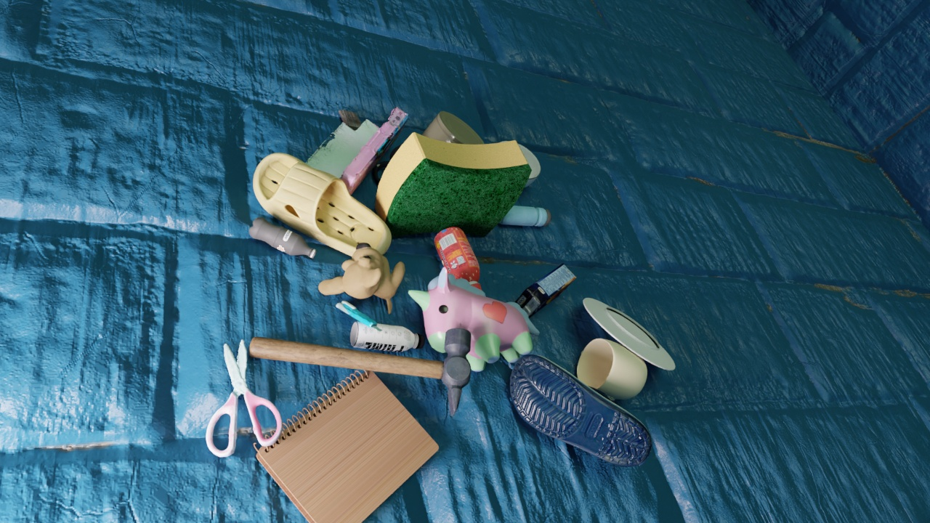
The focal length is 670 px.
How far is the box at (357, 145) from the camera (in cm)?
124.5
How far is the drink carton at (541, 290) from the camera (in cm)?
125.4
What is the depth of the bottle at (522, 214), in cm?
138.9
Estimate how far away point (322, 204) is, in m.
1.083
